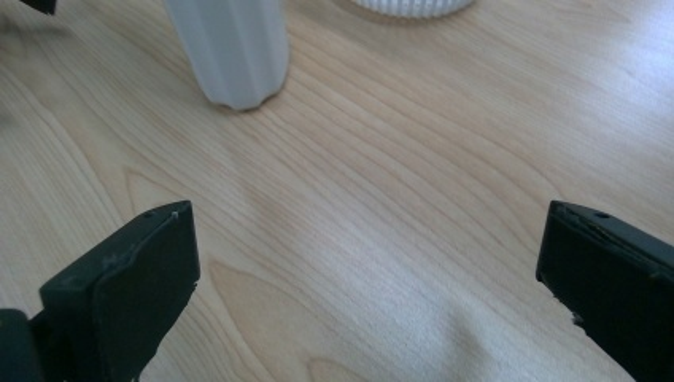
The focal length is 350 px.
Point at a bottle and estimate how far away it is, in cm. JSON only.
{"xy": [232, 35], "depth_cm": 15.7}
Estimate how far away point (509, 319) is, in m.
0.13
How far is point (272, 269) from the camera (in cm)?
14.2
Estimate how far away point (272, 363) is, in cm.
12.3
